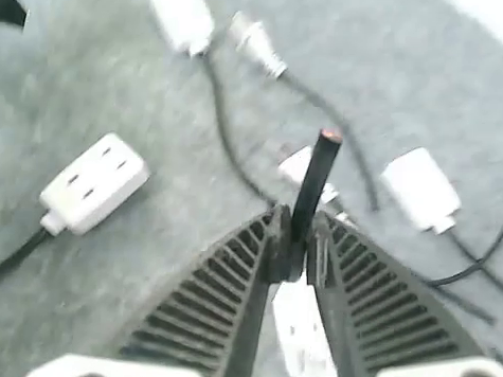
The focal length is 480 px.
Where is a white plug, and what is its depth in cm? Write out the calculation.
Location: (89, 189)
Edges: (68, 165), (110, 212)
Size in pixels = √((110 − 68)² + (212 − 165)²) = 63 px
Real size ≈ 3.8 cm
Depth = focal length × real size ÷ size in pixels = 480 × 3.8 ÷ 63 = 29.0 cm
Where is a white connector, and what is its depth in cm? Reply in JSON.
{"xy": [179, 5], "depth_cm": 39.2}
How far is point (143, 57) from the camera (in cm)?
38.5
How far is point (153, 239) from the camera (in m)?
0.30
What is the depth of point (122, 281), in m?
0.28
